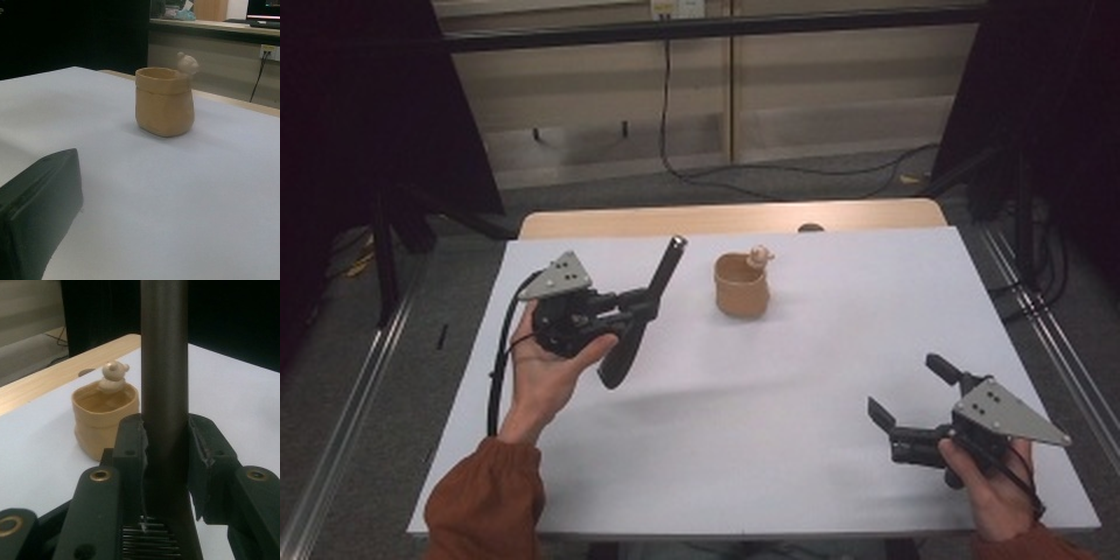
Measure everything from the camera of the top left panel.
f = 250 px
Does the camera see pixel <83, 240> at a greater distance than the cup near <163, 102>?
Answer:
no
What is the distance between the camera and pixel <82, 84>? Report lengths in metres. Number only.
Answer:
0.570
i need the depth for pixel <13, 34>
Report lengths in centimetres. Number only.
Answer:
96.2
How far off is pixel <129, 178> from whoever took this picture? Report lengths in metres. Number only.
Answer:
0.263
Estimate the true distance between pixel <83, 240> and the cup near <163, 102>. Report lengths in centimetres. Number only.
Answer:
18.8
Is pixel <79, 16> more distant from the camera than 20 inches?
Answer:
yes
